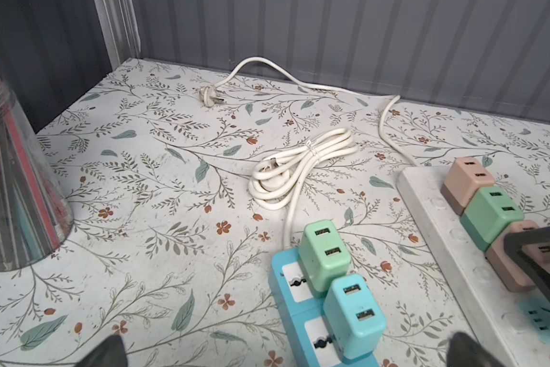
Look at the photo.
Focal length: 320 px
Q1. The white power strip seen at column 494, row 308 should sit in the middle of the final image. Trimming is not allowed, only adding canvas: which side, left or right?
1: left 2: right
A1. 2

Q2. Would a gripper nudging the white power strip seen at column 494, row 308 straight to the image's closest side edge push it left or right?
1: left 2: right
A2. 2

